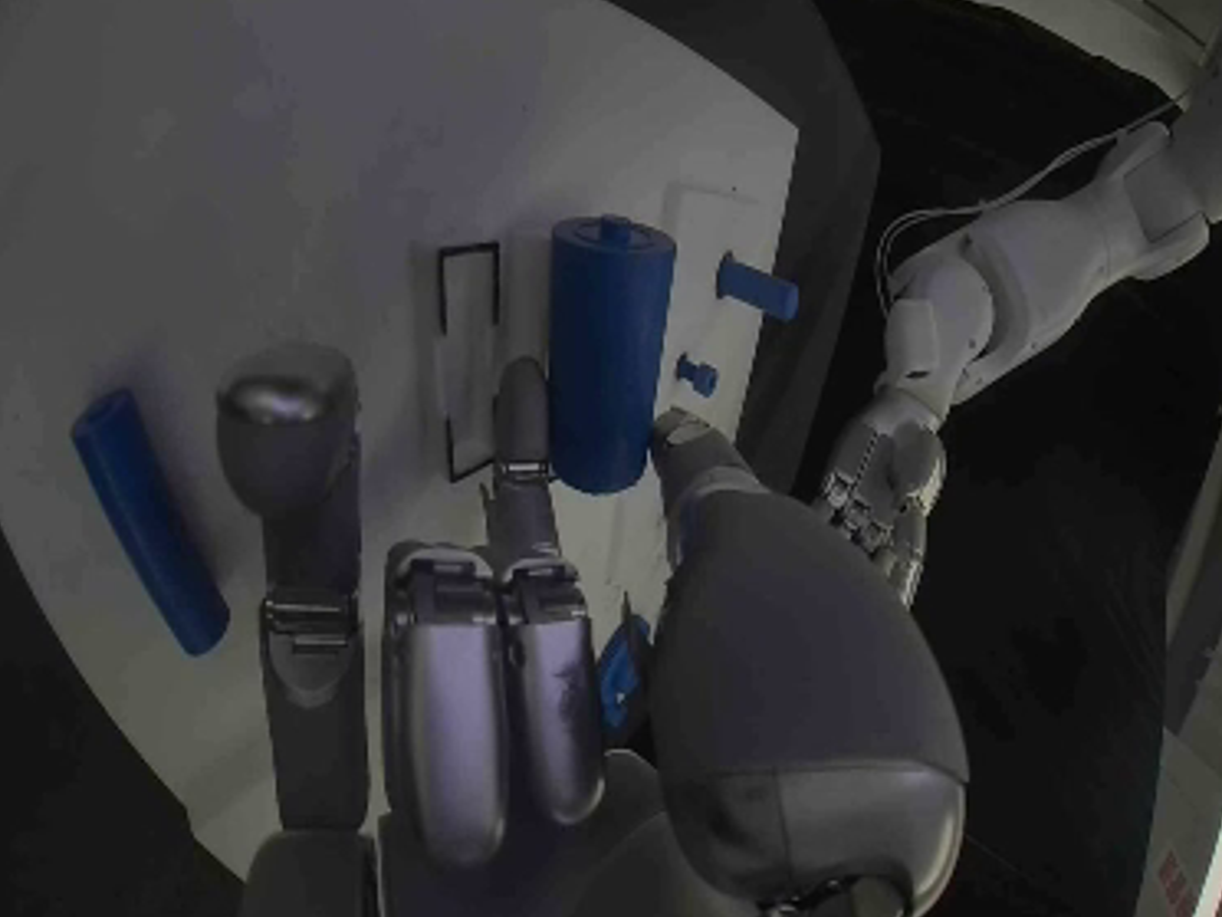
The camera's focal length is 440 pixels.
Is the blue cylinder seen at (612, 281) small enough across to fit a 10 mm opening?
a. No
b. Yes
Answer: a
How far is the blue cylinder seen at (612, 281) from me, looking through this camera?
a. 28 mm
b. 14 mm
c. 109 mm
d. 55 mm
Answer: c
